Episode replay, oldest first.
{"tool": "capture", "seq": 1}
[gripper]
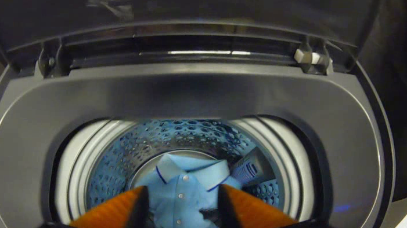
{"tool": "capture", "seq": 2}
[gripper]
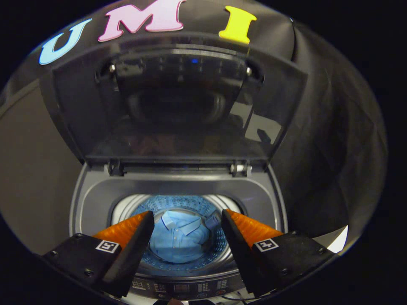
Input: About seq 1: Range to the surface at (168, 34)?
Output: 13cm.
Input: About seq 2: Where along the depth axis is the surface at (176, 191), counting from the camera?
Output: Its depth is about 26cm.
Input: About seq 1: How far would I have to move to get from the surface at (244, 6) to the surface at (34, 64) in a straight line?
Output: I get 19cm.
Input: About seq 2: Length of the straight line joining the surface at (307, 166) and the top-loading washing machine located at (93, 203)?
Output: They're about 86cm apart.
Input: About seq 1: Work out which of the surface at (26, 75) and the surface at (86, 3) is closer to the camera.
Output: the surface at (86, 3)
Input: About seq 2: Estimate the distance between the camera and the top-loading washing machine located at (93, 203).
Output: 17cm, roughly.
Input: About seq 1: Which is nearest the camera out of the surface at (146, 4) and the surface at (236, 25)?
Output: The closer one is the surface at (146, 4).
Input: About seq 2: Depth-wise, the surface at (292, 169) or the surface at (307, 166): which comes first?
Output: Pretty sure it's the surface at (307, 166).
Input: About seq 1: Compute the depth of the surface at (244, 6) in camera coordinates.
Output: Maybe 12cm.
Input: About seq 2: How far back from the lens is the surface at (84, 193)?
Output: That's 16cm.
